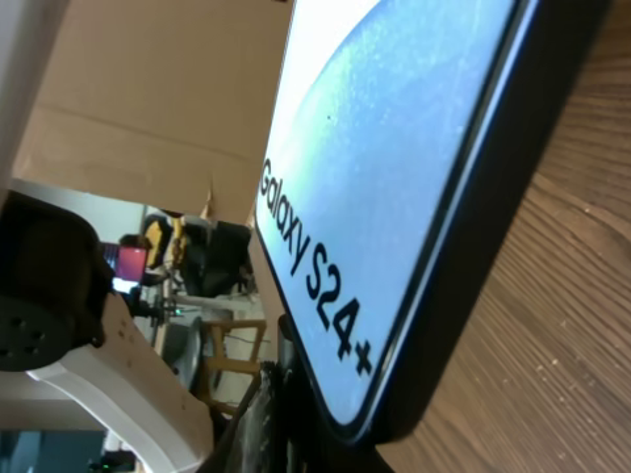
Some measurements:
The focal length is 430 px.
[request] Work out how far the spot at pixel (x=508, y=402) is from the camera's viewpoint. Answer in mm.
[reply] The spot at pixel (x=508, y=402) appears at a camera distance of 268 millimetres.
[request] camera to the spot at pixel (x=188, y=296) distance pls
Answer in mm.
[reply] The estimated depth of the spot at pixel (x=188, y=296) from the camera is 3565 millimetres.
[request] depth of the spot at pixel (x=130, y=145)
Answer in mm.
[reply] From the lens, the spot at pixel (x=130, y=145) is about 869 millimetres away.
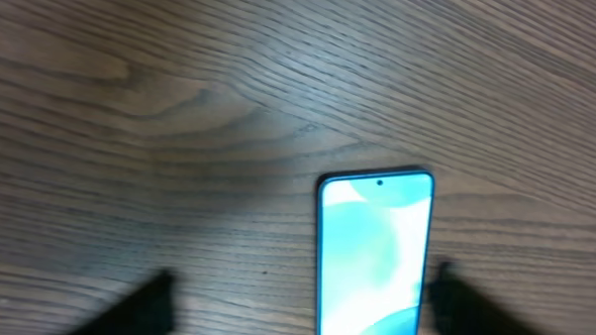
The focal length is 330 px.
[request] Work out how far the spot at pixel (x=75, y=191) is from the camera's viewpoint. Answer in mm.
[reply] The spot at pixel (x=75, y=191) appears at a camera distance of 170 millimetres.
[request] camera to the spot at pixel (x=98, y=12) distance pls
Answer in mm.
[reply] The estimated depth of the spot at pixel (x=98, y=12) from the camera is 150 millimetres.
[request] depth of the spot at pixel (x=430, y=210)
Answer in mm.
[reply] From the lens, the spot at pixel (x=430, y=210) is about 212 millimetres away.
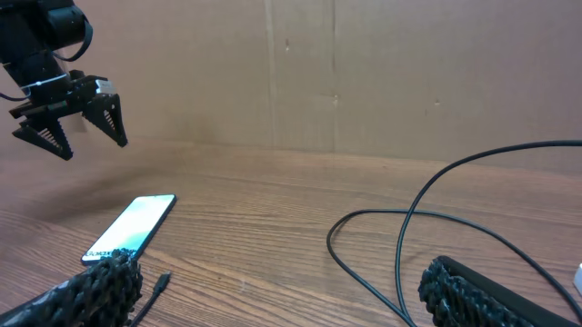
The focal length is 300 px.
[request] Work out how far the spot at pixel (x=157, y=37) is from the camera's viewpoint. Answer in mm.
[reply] The spot at pixel (x=157, y=37) appears at a camera distance of 713 millimetres.
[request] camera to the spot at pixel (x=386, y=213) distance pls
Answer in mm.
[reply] The estimated depth of the spot at pixel (x=386, y=213) from the camera is 428 millimetres.
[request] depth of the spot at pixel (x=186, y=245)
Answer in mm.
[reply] From the lens, the spot at pixel (x=186, y=245) is about 399 millimetres away.
